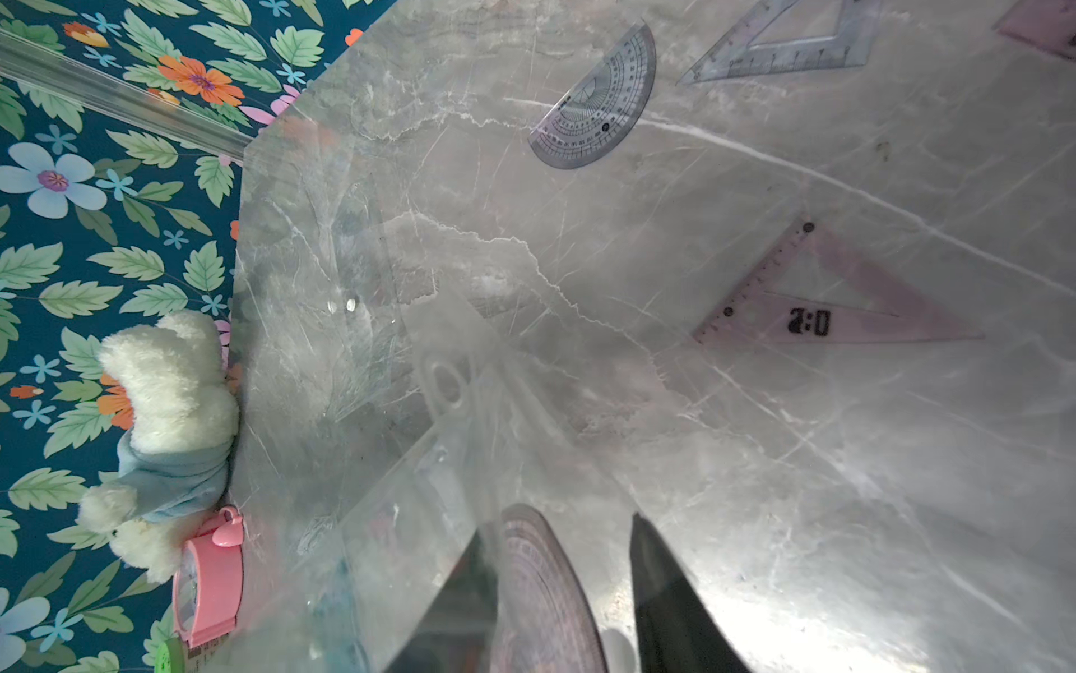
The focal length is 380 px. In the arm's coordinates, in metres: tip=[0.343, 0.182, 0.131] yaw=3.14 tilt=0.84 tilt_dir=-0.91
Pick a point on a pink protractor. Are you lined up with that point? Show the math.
Pink protractor: pixel (541, 582)
Where the gripper would land if lowered straight down: (691, 469)
Gap right in the image ≈ -0.094 m
Gap up in the image ≈ -0.072 m
Image right, in the arm's axes = (cos(yaw), sin(yaw)) = (cos(3.14), sin(3.14)) = (-1.000, 0.002)
Image up, in the arm's axes = (-sin(yaw), cos(yaw)) = (-0.002, -1.000)
Move = gap right × image right + gap up × image up = -0.094 × (-1.000, 0.002) + (-0.072) × (-0.002, -1.000) = (0.094, 0.072) m
Target = tip + move = (0.343, 0.182) + (0.094, 0.072) = (0.437, 0.254) m
Length of the move = √(0.094² + 0.072²) = 0.118 m
Lined up (within 0.02 m)? 0.118 ≥ 0.02, so no
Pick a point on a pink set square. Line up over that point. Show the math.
Pink set square: pixel (838, 309)
Where the gripper would land if lowered straight down: (691, 469)
Gap right in the image ≈ 0.067 m
Gap up in the image ≈ 0.070 m
Image right, in the arm's axes = (cos(yaw), sin(yaw)) = (cos(3.14), sin(3.14)) = (-1.000, 0.002)
Image up, in the arm's axes = (-sin(yaw), cos(yaw)) = (-0.002, -1.000)
Move = gap right × image right + gap up × image up = 0.067 × (-1.000, 0.002) + 0.070 × (-0.002, -1.000) = (-0.067, -0.070) m
Target = tip + move = (0.343, 0.182) + (-0.067, -0.070) = (0.276, 0.112) m
Length of the move = √((-0.067)² + (-0.070)²) = 0.097 m
Lined up already (within 0.02 m)? 0.097 ≥ 0.02, so no
